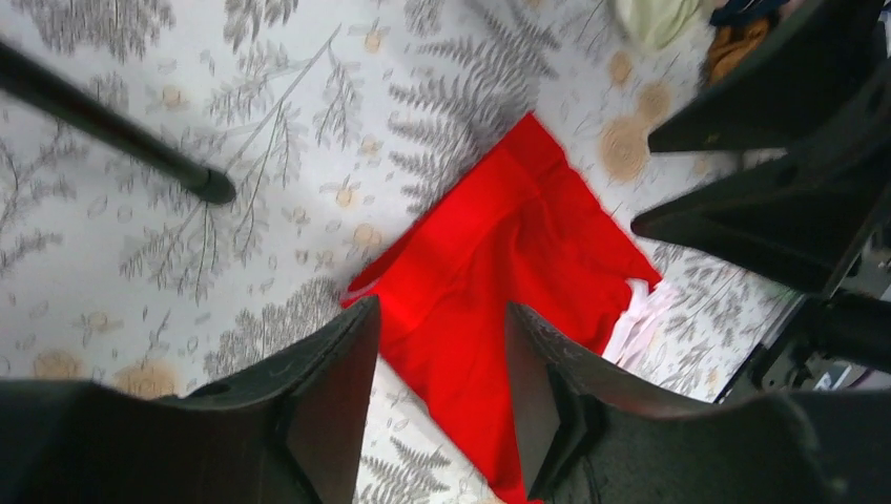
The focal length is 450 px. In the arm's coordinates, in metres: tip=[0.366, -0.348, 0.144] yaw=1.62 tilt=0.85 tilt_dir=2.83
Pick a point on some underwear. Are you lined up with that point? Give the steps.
Underwear: pixel (518, 240)
Where the gripper would land if lowered straight down: (366, 269)
Error right in the image ≈ 0.098 m
Error up in the image ≈ 0.015 m
Image right, in the arm's axes = (cos(yaw), sin(yaw)) = (cos(1.62), sin(1.62)) = (-0.049, 0.999)
Image up, in the arm's axes = (-sin(yaw), cos(yaw)) = (-0.999, -0.049)
Move = error right × image right + error up × image up = 0.098 × (-0.049, 0.999) + 0.015 × (-0.999, -0.049) = (-0.020, 0.097) m
Target = tip + move = (0.366, -0.348) + (-0.020, 0.097) = (0.346, -0.251) m
Length of the move = √((-0.020)² + 0.097²) = 0.099 m
Lined up (within 0.02 m)? 0.099 ≥ 0.02, so no
